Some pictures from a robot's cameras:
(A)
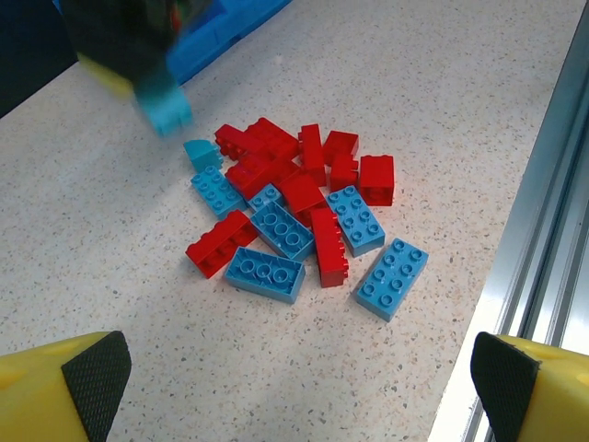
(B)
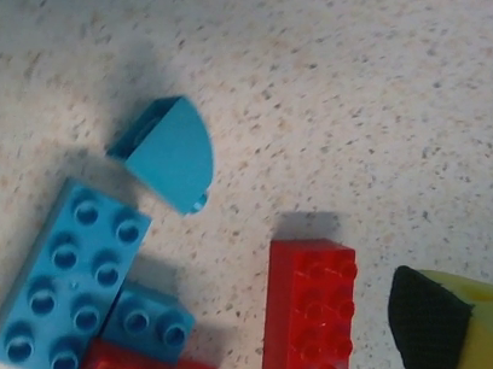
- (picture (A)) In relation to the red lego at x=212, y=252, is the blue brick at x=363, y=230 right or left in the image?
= right
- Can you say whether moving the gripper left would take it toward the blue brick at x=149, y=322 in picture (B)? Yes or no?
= Yes
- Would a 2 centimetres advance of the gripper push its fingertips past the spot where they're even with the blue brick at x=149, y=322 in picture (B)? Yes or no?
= No
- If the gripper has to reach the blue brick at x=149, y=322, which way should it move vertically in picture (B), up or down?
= down
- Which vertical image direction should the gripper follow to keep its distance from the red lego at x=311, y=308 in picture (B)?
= up
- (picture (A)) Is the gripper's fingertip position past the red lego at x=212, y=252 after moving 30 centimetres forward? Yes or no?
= Yes
